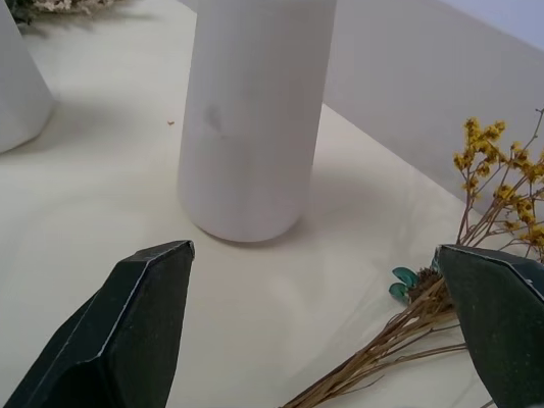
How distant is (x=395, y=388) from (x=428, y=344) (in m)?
0.035

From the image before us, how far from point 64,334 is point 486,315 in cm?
7.8

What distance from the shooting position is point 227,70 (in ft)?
0.552

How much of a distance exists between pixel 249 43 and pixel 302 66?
28mm

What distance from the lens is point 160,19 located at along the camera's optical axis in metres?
0.435

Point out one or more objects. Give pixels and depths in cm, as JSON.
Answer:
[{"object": "small teal flower", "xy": [406, 277], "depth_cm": 25.2}]

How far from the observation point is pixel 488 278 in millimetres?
79

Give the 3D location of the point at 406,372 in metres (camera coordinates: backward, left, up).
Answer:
(-0.201, -0.069, -0.086)

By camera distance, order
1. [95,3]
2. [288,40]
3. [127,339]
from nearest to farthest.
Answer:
[127,339]
[288,40]
[95,3]

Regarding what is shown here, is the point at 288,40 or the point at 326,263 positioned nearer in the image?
the point at 288,40

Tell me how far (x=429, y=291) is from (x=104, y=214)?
19.0 centimetres

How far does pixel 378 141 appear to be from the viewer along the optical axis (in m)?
0.355

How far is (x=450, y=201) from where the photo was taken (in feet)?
1.023

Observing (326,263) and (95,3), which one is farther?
(95,3)

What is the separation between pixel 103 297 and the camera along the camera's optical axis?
68 mm

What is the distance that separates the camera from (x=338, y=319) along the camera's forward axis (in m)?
0.221

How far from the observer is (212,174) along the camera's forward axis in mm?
203

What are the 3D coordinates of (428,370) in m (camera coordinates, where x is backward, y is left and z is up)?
(-0.204, -0.081, -0.087)
